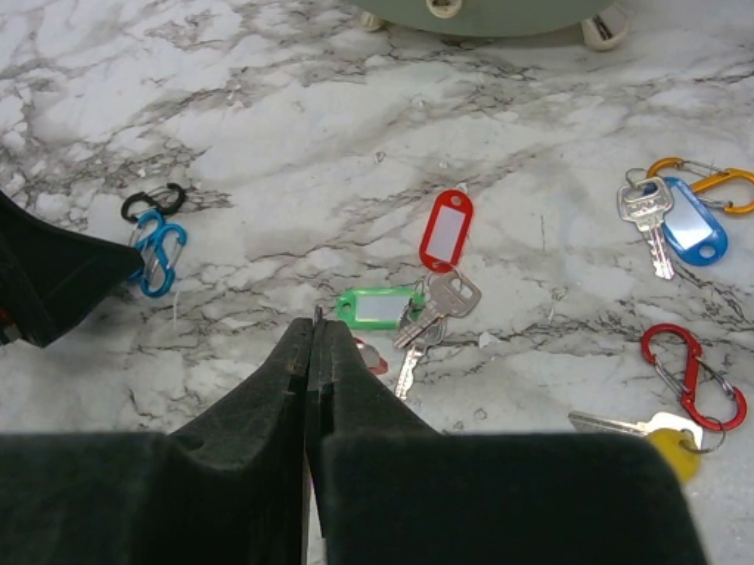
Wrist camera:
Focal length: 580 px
(1) If the blue-tagged key @ <697, 236> and the red tag @ <450, 219> were both pushed leftward across the camera's view, which of the blue-tagged key @ <697, 236> or the red tag @ <450, 219> would be in the lead?
Solution: The red tag
(2) To pass between the blue-tagged key @ <697, 236> and the red tag @ <450, 219> without going around either, which side of the blue-tagged key @ <697, 236> should the fingers skim past, right or left?
Solution: Left
(3) The red carabiner @ <686, 388> should sit in the middle of the final image. Adding canvas is not allowed, only trimming: which side, right or left?
Solution: Left
(4) If a gripper meant to grasp the leftmost of the red carabiner @ <686, 388> or the green tag @ <372, 307> in the image slipped onto the other one, which did it end up grasping?
Solution: The red carabiner
